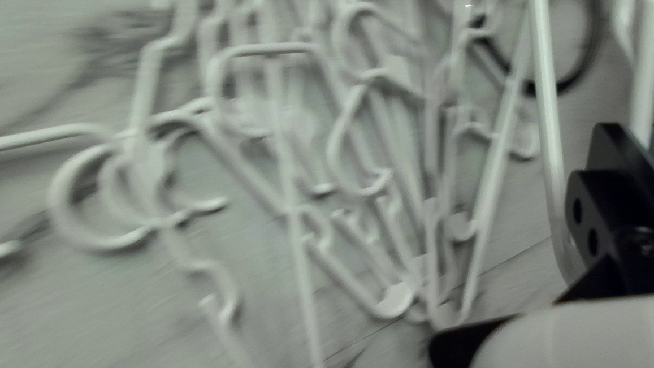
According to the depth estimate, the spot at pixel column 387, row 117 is 377 mm from the camera.
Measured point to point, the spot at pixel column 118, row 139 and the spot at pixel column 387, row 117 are 156 mm apart.
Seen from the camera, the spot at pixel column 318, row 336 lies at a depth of 362 mm.
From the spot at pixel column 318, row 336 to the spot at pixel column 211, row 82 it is 160 mm.
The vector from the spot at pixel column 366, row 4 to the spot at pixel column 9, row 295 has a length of 249 mm.
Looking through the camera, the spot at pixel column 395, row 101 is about 379 mm away.
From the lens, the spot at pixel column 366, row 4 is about 368 mm away.
